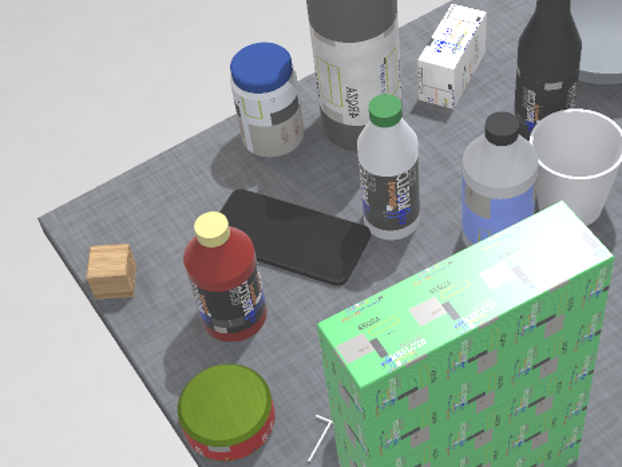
> Give me the depth of the cube at x=111, y=270. Measure in m. Answer in JSON.
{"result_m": 1.138}
> If I'm looking through this camera, how far away is pixel x=167, y=74? Measure in m. Answer in JSON.
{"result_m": 2.471}
> What's the camera's distance to the can at x=226, y=412? Measure in m. Answer in JSON.
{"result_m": 1.032}
> If I'm looking through this camera, how far away is the bottle at x=549, y=50? Measure in m. Answer in JSON.
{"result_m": 1.106}
> With pixel x=566, y=299 as zero, what's the depth of the phone at x=297, y=236? Measure in m. Answer in JSON.
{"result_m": 0.390}
> How far back from the lens is pixel x=375, y=137? Measure in m. Answer in JSON.
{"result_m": 1.083}
> How much more distant from the viewpoint is pixel x=110, y=365 than pixel x=179, y=412? Measure in m. Answer in JSON.
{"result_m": 0.990}
> From where this photo was taken, how far away is pixel x=313, y=217? Measure in m. Answer in JSON.
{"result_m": 1.195}
